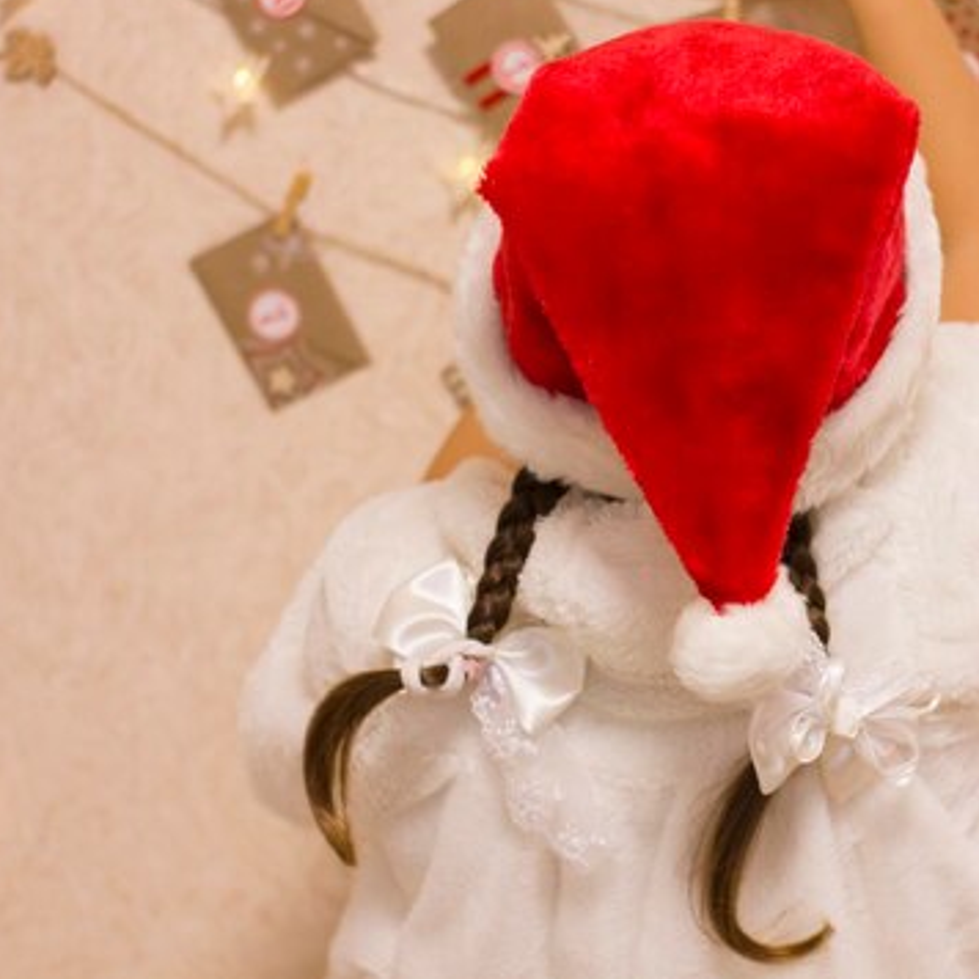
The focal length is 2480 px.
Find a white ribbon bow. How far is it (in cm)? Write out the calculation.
Pixel: (474, 661)
Endpoints: (386, 606), (576, 697)
Size in pixels = sqrt((576 - 386)^2 + (697 - 606)^2) = 211 px
Actual size: about 11.3 cm
Depth = focal length * actual size / size in pixels = 2480 * 11.3 / 211 = 132.8 cm
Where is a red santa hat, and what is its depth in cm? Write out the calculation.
Pixel: (705, 303)
Endpoints: (694, 23), (727, 699)
Size in pixels = sqrt((727 - 694)^2 + (699 - 23)^2) = 677 px
Actual size: about 31.1 cm
Depth = focal length * actual size / size in pixels = 2480 * 31.1 / 677 = 113.9 cm
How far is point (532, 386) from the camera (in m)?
1.230
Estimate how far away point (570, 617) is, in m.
1.305
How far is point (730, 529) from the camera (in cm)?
117.8
